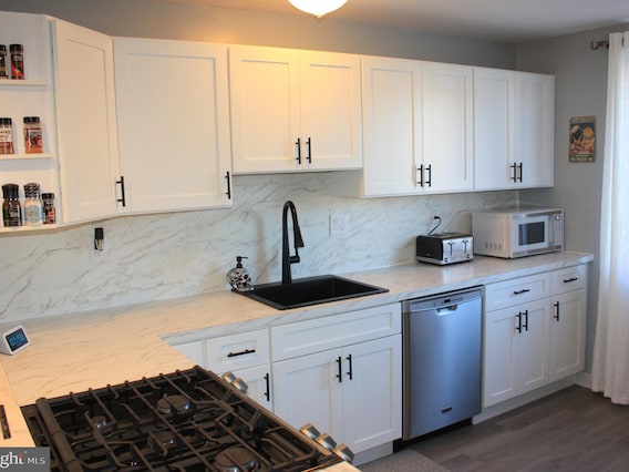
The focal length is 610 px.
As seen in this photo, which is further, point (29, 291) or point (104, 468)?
point (29, 291)

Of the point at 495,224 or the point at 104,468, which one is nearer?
the point at 104,468

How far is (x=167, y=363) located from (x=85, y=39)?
1.38 meters

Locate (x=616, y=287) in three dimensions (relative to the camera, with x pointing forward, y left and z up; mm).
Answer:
(3931, -1963, -335)

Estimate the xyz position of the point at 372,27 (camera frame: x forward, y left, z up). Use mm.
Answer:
(3768, -360, 1290)

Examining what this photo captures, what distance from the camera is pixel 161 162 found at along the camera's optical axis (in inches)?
112

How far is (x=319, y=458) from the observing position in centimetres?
136

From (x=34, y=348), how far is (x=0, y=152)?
2.50 ft

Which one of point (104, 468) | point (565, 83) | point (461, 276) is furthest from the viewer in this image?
point (565, 83)

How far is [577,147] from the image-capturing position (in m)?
4.21

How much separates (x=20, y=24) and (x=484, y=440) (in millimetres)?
3122

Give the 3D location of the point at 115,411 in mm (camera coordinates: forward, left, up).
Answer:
(1763, 569, -503)

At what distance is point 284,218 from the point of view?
339 cm

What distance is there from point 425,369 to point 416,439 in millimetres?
478

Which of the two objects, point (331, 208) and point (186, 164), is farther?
point (331, 208)

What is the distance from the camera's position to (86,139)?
2543mm

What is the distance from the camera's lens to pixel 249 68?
3.01 metres

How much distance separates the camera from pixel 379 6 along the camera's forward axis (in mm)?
3290

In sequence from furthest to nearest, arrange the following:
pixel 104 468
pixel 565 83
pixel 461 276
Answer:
1. pixel 565 83
2. pixel 461 276
3. pixel 104 468

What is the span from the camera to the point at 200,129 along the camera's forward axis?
291 centimetres

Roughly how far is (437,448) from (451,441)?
122 mm

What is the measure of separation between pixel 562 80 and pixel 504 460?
8.57ft

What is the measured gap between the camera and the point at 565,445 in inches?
135
